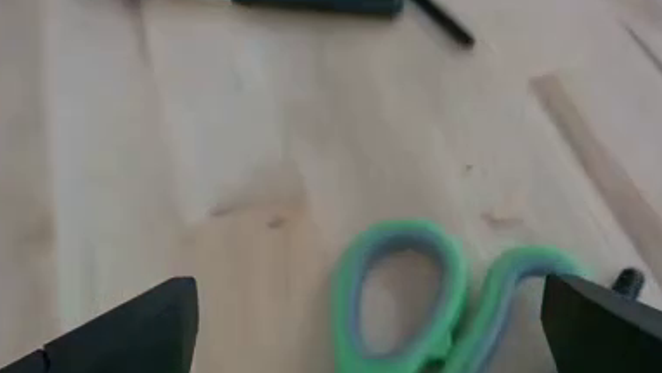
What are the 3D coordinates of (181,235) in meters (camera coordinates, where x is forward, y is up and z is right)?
(0.191, -0.016, -0.051)

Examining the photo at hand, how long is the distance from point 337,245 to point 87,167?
0.332 feet

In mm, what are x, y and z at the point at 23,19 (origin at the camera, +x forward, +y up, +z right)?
(262, 76, -141)

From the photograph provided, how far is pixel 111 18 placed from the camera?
0.254 metres

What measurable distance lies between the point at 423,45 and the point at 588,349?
14.5 centimetres

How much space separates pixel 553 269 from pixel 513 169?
40 millimetres

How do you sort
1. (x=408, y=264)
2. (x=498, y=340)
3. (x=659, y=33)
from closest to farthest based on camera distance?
1. (x=498, y=340)
2. (x=408, y=264)
3. (x=659, y=33)

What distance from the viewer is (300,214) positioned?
18.8 cm

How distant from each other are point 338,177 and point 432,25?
77 millimetres

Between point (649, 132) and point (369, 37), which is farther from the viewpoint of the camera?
point (369, 37)

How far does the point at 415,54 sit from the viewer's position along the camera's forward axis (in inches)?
8.54

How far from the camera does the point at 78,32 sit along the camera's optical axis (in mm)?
252

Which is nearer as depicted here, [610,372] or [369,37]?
[610,372]

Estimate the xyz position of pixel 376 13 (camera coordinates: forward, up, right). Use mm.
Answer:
(224, 68, 18)

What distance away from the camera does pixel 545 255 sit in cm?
15.8

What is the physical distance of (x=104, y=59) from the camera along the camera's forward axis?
0.788ft

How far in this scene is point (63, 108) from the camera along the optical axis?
229mm

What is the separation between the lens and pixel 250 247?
184 mm

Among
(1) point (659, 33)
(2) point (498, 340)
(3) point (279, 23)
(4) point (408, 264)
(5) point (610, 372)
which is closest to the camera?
(5) point (610, 372)

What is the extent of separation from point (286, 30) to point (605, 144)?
0.421 ft

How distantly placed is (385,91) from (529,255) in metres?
0.083

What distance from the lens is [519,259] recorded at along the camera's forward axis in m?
0.158

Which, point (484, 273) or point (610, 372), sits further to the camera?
point (484, 273)
